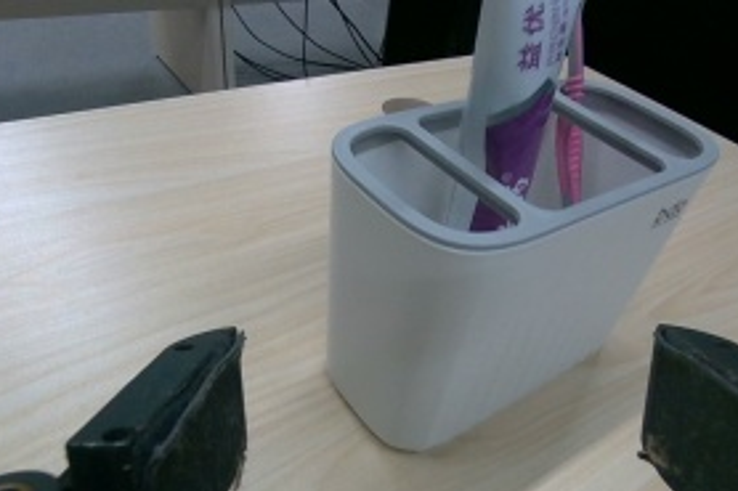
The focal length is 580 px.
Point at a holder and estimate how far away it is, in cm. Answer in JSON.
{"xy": [463, 319], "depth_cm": 17.9}
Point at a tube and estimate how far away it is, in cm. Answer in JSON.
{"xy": [516, 94], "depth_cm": 17.8}
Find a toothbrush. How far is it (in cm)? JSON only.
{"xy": [569, 134], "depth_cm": 24.4}
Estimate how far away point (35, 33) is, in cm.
199.0
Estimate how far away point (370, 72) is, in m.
0.529
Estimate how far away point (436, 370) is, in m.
0.198
